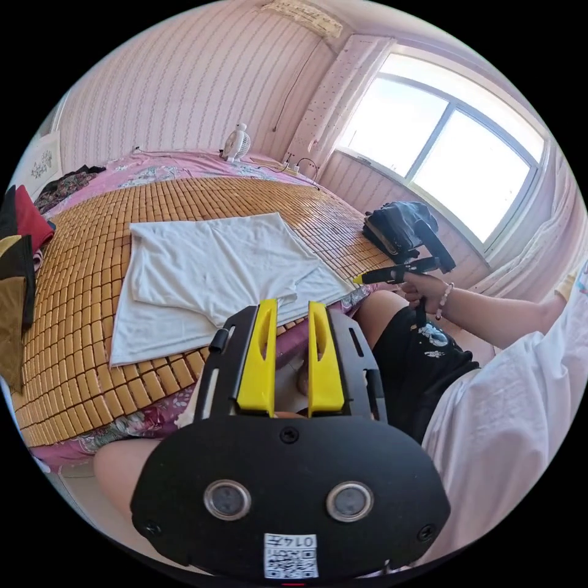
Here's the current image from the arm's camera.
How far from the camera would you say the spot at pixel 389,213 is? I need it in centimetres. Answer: 62.7
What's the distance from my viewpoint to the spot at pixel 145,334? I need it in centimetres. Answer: 19.5
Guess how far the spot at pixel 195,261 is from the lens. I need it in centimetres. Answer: 31.3
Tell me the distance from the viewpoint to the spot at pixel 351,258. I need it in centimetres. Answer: 57.0
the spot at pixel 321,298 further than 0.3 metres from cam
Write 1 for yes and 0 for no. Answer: 1
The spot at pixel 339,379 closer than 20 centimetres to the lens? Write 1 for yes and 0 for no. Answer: 1
